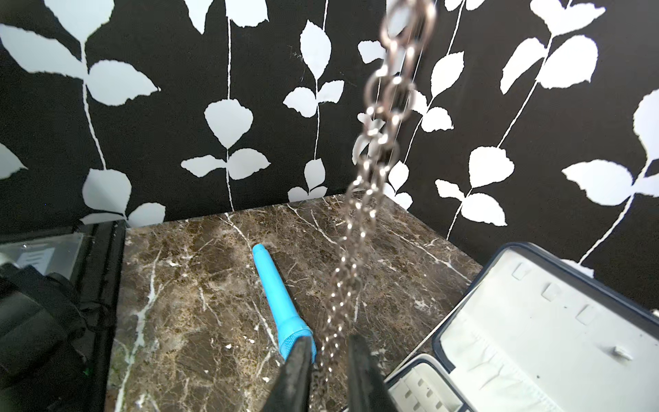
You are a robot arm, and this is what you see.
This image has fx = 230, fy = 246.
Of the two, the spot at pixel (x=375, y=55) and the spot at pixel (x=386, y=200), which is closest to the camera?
spot at pixel (x=375, y=55)
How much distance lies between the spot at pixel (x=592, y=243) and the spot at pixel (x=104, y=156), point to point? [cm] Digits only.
90.7
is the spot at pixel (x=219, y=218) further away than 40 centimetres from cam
Yes.
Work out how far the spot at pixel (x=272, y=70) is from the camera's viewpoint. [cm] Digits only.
50.0
